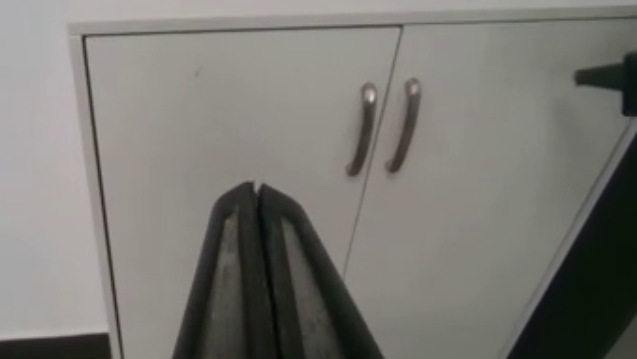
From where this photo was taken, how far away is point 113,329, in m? 0.623 m
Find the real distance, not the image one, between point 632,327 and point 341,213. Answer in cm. 52.1 cm
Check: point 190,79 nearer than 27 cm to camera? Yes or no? no
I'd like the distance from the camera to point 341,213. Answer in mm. 629 mm
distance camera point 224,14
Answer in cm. 46.6 cm
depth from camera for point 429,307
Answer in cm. 76.9 cm
